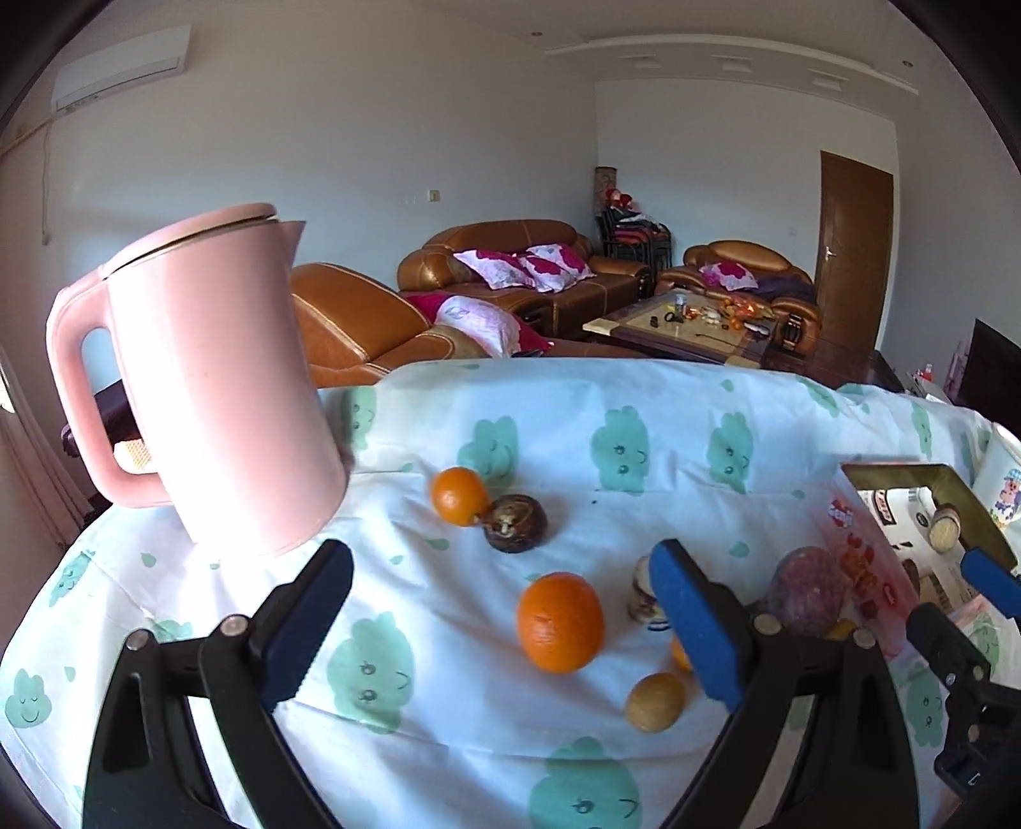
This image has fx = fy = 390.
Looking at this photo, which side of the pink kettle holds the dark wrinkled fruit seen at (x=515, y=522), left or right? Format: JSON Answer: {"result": "right"}
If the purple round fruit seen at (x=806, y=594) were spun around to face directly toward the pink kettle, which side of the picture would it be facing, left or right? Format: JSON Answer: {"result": "left"}
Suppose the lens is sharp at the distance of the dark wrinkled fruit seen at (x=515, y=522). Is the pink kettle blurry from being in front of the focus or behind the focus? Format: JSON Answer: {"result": "in front of the focus"}
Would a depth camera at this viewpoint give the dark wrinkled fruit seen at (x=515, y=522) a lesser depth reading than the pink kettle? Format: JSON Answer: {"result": "no"}
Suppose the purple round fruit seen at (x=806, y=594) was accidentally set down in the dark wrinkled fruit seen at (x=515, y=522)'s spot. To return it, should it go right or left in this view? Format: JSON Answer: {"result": "right"}
